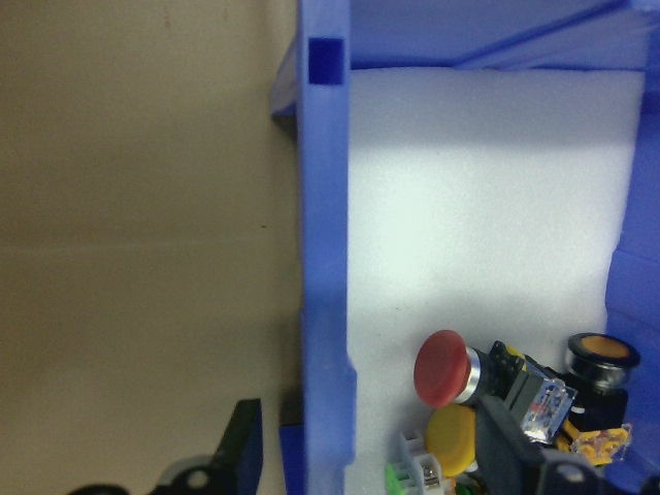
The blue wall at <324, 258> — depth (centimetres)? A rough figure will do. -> Approx. 12 centimetres.
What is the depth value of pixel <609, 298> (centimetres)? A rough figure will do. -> Approx. 28 centimetres.
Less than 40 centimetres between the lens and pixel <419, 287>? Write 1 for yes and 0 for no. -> 1
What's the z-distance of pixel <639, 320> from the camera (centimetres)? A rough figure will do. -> Approx. 26 centimetres.
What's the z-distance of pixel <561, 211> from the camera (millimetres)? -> Approx. 255 millimetres.
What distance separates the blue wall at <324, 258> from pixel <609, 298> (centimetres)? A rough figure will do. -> Approx. 22 centimetres.
